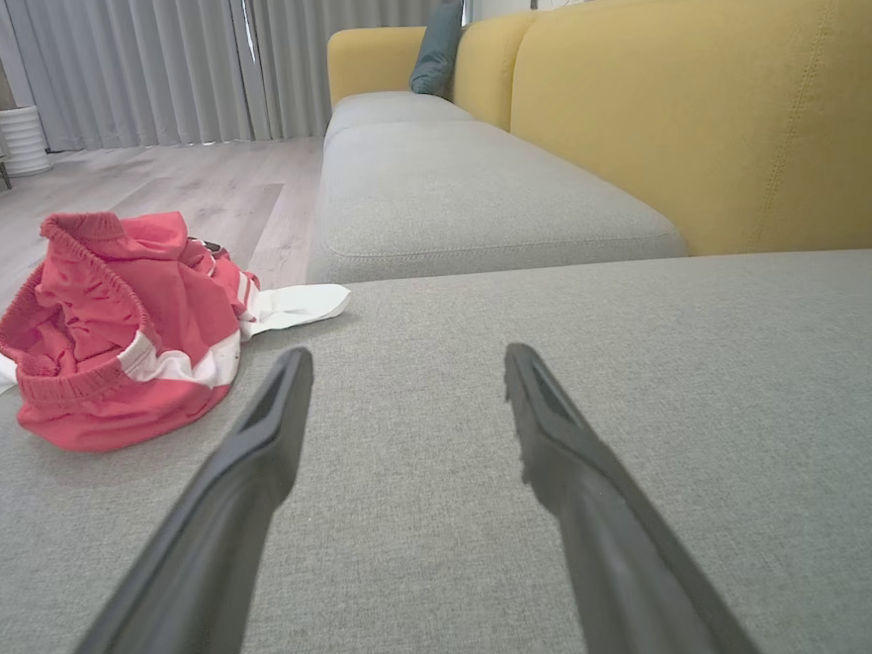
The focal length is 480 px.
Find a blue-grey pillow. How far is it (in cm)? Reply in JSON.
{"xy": [439, 48], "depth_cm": 226.4}
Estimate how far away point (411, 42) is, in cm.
254.7
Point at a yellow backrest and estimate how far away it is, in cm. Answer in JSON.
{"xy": [764, 96], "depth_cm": 60.4}
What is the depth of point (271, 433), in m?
0.08
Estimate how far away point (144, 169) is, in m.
2.81
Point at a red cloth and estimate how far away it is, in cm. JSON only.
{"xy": [118, 328], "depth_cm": 29.9}
